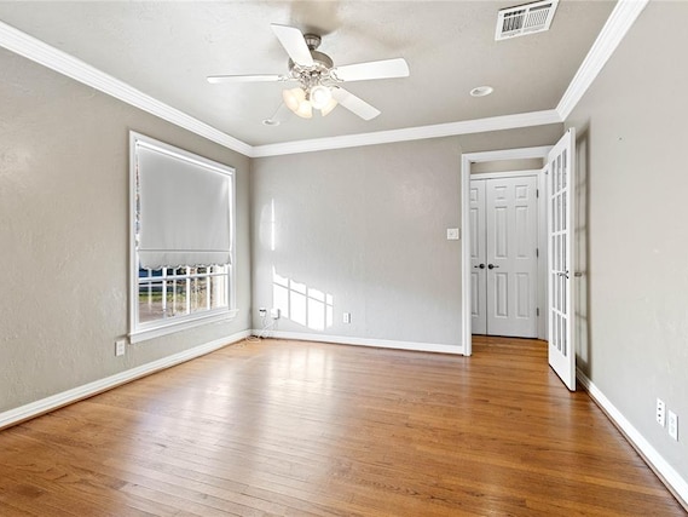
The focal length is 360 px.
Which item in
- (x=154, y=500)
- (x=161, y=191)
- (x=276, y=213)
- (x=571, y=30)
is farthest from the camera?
(x=276, y=213)

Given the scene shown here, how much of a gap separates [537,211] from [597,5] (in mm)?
3075

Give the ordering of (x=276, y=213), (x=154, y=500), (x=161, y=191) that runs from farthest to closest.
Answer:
1. (x=276, y=213)
2. (x=161, y=191)
3. (x=154, y=500)

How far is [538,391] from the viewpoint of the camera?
2902mm

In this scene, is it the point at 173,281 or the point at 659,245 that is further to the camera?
the point at 173,281

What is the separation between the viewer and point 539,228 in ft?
15.6

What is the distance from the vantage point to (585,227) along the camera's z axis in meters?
2.92

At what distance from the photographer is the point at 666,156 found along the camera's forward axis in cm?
173

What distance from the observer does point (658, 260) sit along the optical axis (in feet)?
5.92

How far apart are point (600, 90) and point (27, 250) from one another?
13.4ft

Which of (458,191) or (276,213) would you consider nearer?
(458,191)

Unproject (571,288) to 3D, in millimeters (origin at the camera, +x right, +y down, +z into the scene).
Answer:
(1822, 244, 2916)

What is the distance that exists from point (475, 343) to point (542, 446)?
2.52 metres

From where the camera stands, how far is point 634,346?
6.82 ft

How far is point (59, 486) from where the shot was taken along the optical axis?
5.52 ft

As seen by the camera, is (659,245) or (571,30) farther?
(571,30)

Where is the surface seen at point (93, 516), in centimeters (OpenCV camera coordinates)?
(-106, 109, 149)

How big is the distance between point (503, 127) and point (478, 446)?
312 centimetres

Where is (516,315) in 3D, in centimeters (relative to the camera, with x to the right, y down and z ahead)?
(233, 77, 488)

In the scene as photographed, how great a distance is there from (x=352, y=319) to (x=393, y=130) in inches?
89.4

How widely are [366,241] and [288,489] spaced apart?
9.85 ft

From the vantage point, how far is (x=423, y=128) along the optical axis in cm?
403

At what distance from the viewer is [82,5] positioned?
6.60ft
